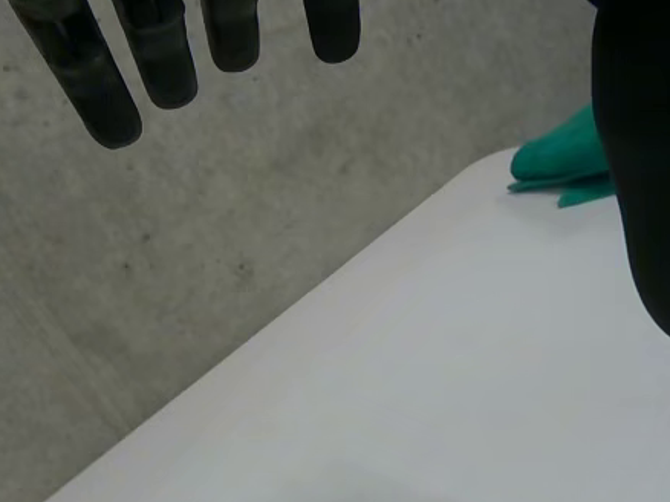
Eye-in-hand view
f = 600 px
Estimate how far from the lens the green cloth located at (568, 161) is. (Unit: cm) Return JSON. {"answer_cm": 58.8}
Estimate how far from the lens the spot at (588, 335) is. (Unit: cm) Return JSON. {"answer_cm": 36.9}
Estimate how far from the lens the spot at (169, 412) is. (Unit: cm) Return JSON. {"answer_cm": 64.1}
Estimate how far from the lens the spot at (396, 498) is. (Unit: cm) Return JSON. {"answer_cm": 32.4}
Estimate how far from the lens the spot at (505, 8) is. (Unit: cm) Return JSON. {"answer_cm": 101.2}
